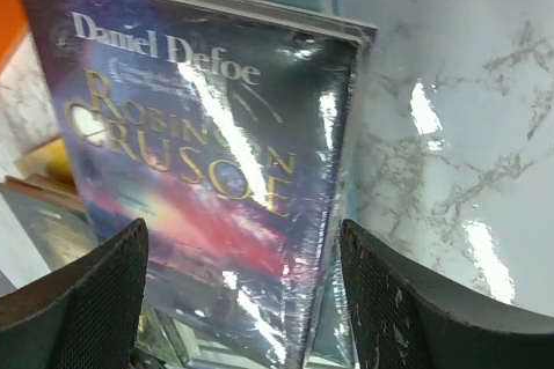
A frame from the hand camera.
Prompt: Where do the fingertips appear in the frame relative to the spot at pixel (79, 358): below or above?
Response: Above

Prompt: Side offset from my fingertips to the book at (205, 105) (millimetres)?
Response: Left by 14 mm

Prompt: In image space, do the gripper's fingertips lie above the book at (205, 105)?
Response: No

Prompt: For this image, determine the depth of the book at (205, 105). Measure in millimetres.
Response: About 169 mm

